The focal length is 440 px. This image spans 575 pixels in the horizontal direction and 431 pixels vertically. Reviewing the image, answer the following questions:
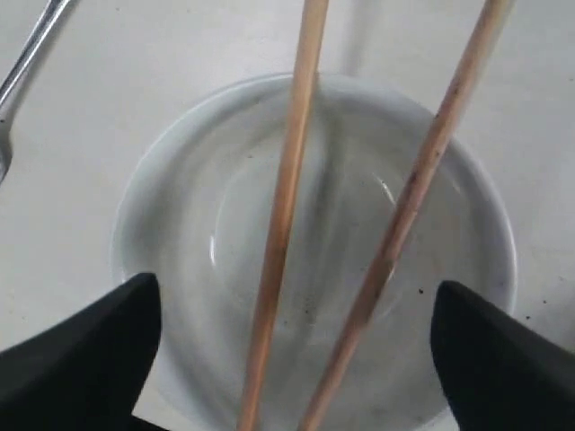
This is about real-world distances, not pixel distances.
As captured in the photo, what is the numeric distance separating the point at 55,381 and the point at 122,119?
145 mm

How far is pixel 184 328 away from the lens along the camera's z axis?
17.1 centimetres

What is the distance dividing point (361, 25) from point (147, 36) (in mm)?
89

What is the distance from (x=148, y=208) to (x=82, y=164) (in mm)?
72

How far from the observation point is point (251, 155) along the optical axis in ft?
0.582

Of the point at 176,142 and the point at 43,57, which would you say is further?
the point at 43,57

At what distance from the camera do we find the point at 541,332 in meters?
0.187

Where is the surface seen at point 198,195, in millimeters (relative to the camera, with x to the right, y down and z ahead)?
(-34, -1, 171)

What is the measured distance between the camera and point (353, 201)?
7.14 inches

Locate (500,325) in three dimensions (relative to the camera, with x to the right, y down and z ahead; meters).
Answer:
(0.044, 0.026, 0.092)

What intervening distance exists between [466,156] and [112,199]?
0.152 meters

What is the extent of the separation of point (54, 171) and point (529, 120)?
20.4 cm

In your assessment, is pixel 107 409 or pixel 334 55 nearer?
pixel 107 409

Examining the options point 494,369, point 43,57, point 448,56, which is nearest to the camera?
point 494,369

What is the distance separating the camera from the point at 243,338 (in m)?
0.186

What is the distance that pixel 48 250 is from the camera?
0.213 meters

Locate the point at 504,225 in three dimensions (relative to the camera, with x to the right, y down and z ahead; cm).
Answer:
(6.2, 0.8, 12.8)

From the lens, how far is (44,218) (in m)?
0.210

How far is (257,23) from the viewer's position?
0.595 ft

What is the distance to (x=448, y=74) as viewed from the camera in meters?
0.175

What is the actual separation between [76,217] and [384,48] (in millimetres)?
156

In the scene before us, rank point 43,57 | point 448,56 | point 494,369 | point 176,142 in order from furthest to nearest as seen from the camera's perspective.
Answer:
point 43,57, point 448,56, point 176,142, point 494,369
